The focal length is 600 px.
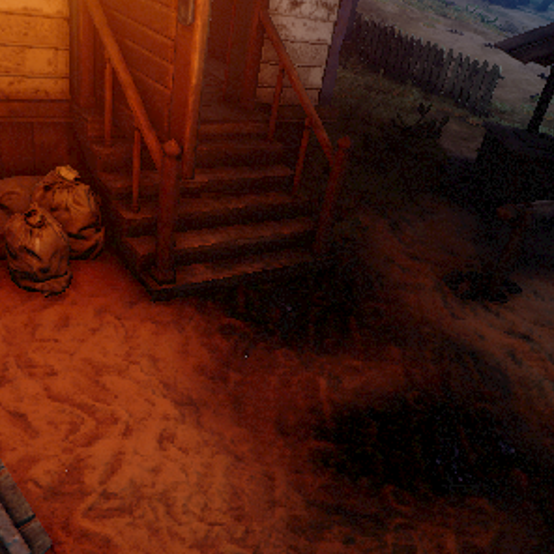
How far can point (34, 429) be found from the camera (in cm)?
326

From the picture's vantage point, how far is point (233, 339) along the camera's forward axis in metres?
4.39

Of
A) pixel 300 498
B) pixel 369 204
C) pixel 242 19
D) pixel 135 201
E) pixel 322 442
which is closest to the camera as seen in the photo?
pixel 300 498

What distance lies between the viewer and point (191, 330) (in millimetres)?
4400

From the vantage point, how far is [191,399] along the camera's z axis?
3.73m

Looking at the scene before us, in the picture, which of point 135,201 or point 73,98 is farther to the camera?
point 73,98

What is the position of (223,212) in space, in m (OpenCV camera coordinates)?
(-0.45, -0.50, 5.28)

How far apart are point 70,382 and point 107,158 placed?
2.03 metres

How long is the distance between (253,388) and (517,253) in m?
3.03

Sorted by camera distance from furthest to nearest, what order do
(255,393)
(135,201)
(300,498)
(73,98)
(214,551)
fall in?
1. (73,98)
2. (135,201)
3. (255,393)
4. (300,498)
5. (214,551)

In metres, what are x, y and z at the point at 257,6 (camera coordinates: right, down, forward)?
(-0.17, -2.33, 5.80)

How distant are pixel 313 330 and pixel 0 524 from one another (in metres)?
2.96

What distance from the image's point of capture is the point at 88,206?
4762 mm

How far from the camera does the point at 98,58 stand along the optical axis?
5103mm

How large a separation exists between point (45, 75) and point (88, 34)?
1.61ft

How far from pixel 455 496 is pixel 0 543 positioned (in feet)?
8.07

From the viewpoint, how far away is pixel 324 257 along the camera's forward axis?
5634 mm

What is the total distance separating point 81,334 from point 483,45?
20874mm

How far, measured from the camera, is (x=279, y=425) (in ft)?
12.0

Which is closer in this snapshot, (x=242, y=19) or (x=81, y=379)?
(x=81, y=379)

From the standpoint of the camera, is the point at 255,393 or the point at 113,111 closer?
the point at 255,393

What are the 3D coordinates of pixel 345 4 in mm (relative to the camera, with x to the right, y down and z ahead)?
(700, -2667, 6567)

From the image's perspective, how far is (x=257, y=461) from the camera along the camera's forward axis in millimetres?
3345
